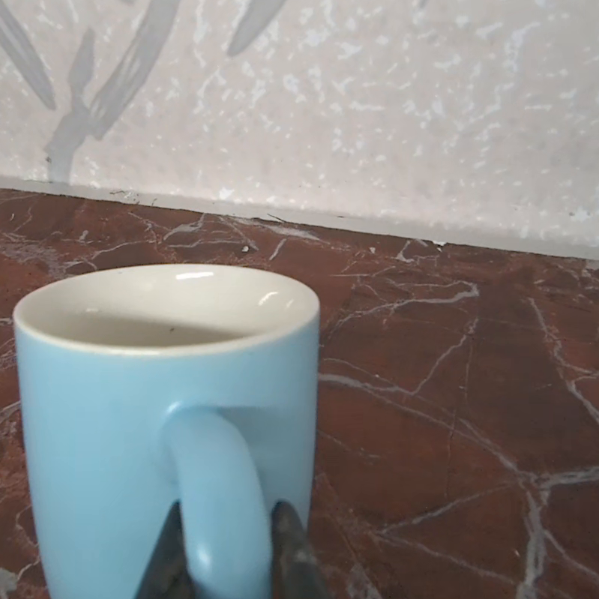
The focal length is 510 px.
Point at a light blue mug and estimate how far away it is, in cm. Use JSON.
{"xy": [165, 357], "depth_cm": 10.4}
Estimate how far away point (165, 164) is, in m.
0.379
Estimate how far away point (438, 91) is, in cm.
32.2
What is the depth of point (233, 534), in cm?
7.8
